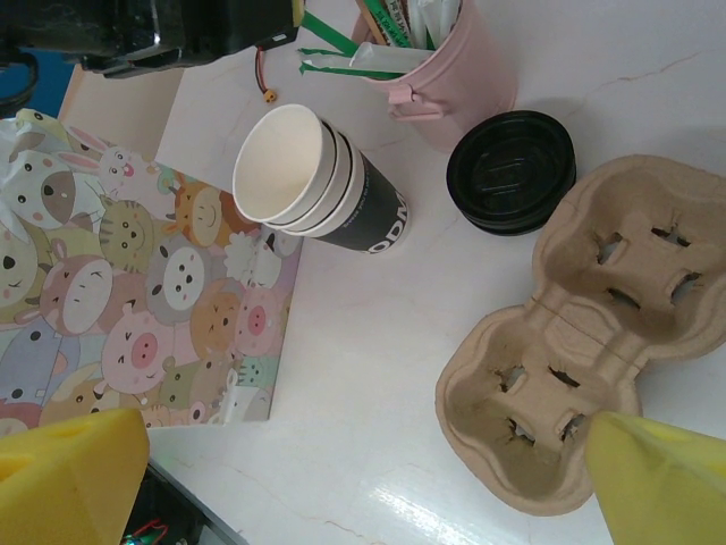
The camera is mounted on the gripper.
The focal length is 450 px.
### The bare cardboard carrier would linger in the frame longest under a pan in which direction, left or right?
Right.

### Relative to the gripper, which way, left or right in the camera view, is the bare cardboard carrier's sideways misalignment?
Right.

